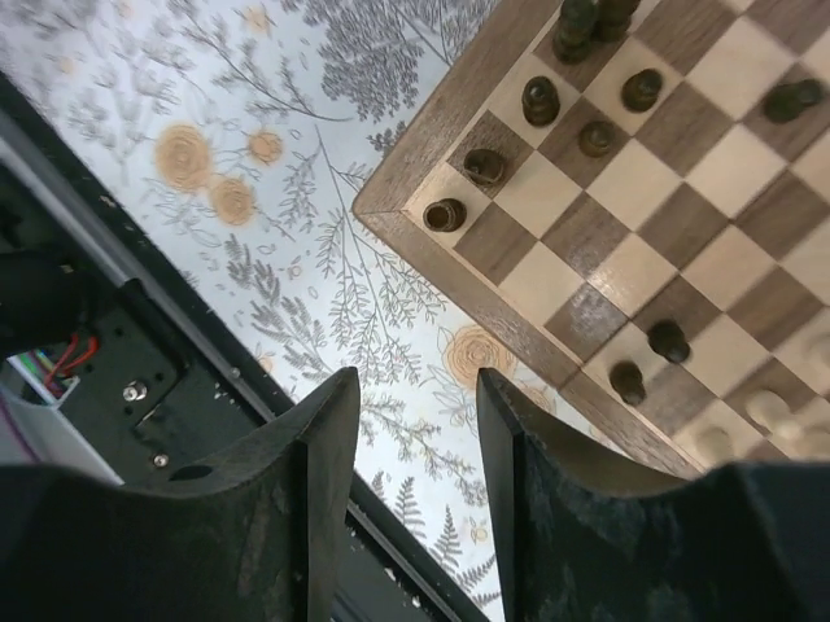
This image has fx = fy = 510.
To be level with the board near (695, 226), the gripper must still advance 9.8 centimeters.
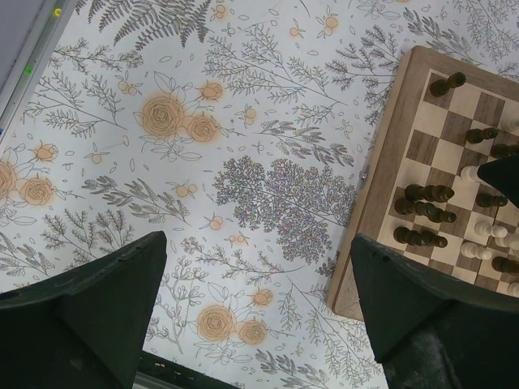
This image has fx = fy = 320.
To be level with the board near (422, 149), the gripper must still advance 16.7 centimeters.
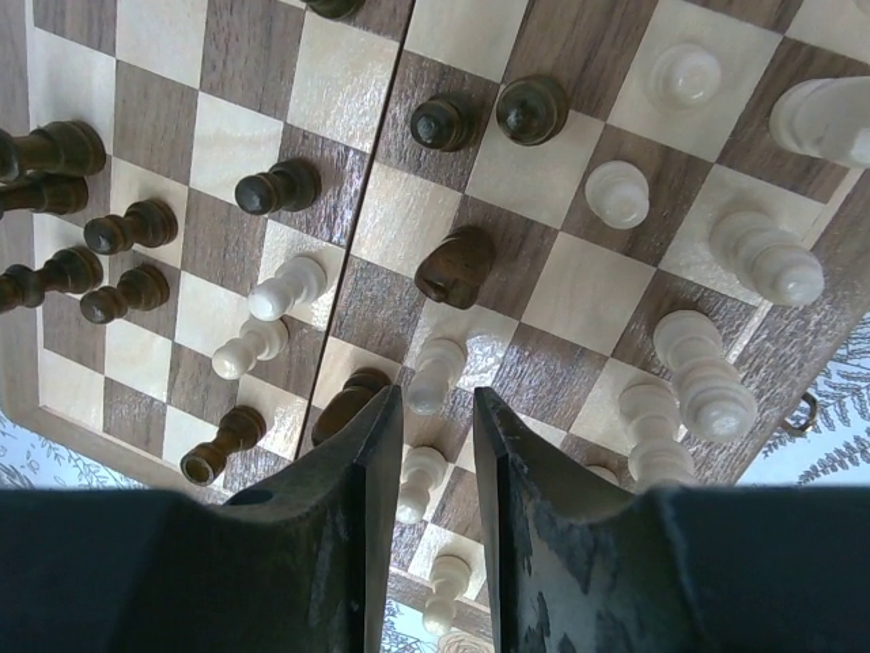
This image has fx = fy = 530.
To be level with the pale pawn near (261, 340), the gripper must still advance 3.1 centimeters.
